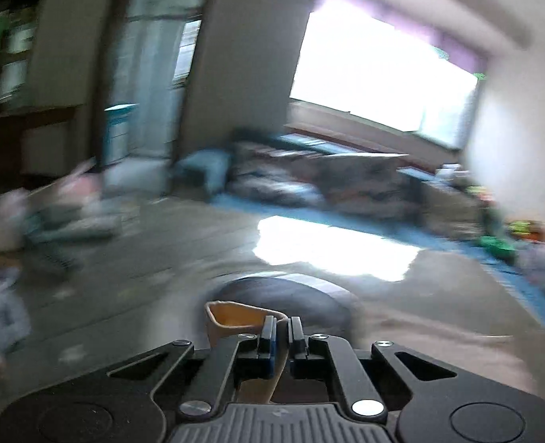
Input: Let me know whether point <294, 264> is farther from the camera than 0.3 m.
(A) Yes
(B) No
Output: A
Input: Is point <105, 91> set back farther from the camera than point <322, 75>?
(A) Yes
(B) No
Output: B
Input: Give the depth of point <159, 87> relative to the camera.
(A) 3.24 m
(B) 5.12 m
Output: A
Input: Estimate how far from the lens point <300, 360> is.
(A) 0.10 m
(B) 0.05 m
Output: A
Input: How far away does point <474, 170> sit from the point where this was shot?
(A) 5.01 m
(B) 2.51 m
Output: B
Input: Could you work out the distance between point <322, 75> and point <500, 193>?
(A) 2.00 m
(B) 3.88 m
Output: A
